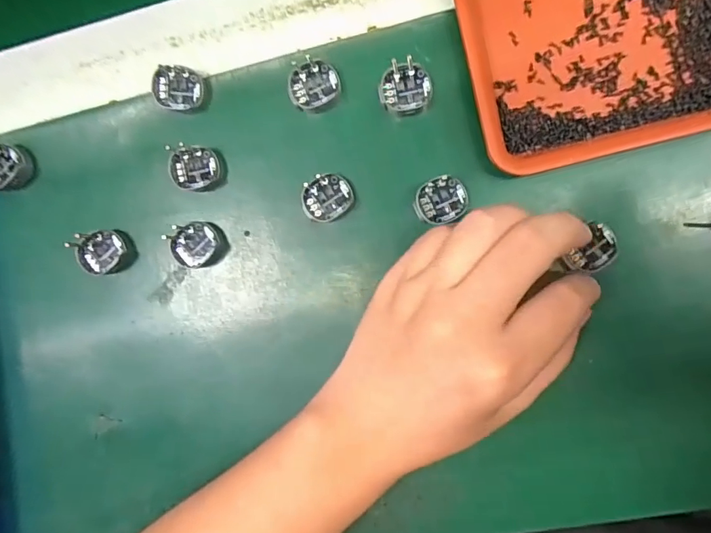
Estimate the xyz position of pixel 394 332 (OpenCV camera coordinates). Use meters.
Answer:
(0.017, 0.029, 0.215)

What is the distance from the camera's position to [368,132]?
27.7 centimetres

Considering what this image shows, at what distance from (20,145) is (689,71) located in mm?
384

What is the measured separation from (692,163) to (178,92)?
28.5cm

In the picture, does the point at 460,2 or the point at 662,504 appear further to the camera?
the point at 662,504

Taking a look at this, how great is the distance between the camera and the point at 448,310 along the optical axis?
0.645 feet

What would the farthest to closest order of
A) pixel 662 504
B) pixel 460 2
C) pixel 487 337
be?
pixel 662 504 > pixel 460 2 > pixel 487 337

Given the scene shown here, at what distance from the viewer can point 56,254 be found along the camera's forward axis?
1.008ft

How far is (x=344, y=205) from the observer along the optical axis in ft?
0.881

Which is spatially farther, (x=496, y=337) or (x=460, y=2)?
(x=460, y=2)

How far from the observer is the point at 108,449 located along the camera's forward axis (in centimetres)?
31.5

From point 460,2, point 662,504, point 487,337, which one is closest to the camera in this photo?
point 487,337

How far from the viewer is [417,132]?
0.272 m

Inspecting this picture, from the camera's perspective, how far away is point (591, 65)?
0.255 meters

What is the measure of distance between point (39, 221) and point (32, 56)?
0.338 ft

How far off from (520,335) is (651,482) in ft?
0.553

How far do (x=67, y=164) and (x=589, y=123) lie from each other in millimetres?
310

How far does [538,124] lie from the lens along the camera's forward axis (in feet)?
0.849

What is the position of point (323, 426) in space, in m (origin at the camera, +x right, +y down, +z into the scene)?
(-0.015, 0.077, 0.234)

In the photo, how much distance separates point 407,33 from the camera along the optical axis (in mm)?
270

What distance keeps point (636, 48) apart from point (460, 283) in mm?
168

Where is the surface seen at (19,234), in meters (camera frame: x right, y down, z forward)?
(-0.214, -0.020, 0.306)

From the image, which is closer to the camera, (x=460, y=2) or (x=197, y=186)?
(x=460, y=2)
